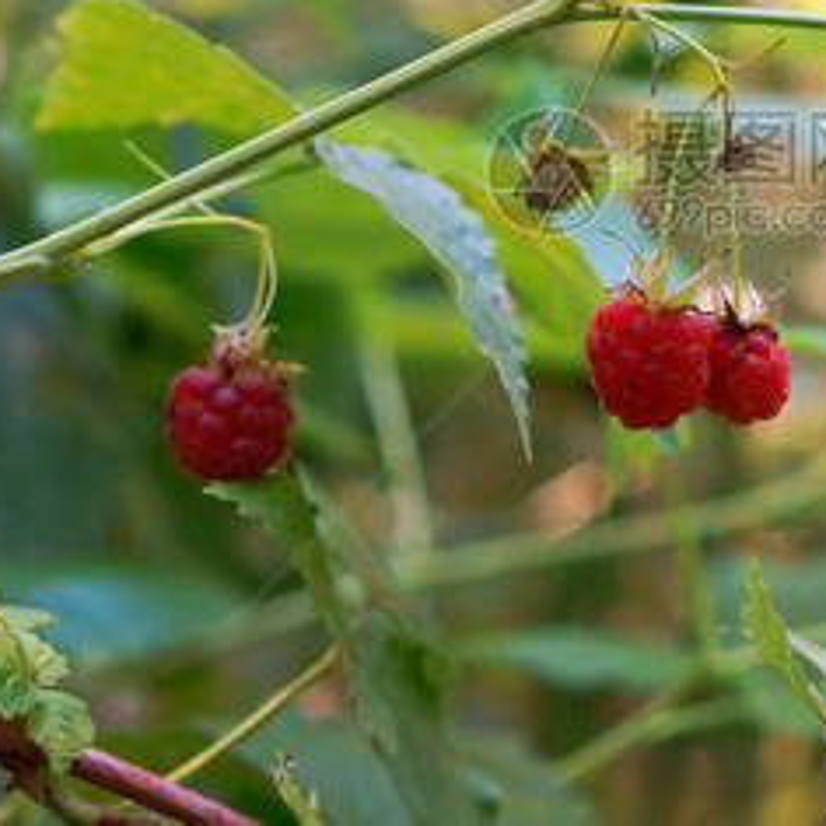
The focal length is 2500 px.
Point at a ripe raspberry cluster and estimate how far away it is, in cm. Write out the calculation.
Location: (684, 362)
Opposite edges: (589, 348), (789, 379)
Span in the image = sqrt((789 - 589)**2 + (379 - 348)**2) = 202 px
Physical span ~ 2.4 cm
Distance = focal length * physical span / span in the image = 2500 * 2.4 / 202 = 29.7 cm
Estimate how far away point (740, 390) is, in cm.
31.0
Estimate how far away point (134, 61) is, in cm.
32.2
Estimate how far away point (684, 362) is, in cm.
29.9
